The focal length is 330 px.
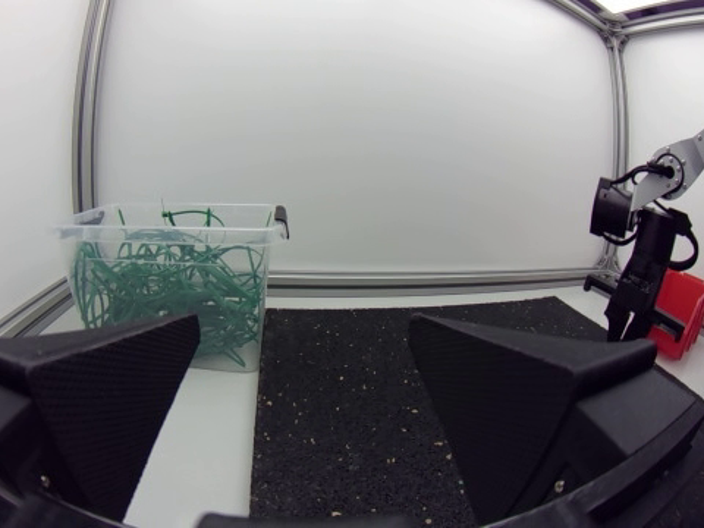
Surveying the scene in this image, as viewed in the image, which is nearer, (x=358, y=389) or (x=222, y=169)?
(x=358, y=389)

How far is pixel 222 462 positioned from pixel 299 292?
391 millimetres

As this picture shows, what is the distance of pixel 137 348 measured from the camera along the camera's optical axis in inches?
2.73

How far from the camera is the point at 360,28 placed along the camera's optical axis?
520 mm

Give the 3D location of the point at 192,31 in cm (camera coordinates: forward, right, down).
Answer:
(45.6, -28.3, -43.4)

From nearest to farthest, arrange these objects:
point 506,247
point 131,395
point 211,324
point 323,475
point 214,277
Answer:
point 131,395, point 323,475, point 214,277, point 211,324, point 506,247

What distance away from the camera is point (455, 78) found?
0.59 meters

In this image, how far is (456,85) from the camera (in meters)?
0.59

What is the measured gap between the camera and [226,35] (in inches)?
18.69

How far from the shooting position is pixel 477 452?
0.07m

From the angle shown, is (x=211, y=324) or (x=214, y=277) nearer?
(x=214, y=277)

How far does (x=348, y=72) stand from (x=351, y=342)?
18.50 inches

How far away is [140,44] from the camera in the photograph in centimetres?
43.7

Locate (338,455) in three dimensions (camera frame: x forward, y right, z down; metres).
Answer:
(0.249, -0.006, 0.162)

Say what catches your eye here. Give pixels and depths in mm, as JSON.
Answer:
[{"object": "bin", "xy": [173, 272], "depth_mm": 297}]

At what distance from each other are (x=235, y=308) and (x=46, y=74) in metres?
0.51

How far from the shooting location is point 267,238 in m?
0.30

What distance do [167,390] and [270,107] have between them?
0.56 m
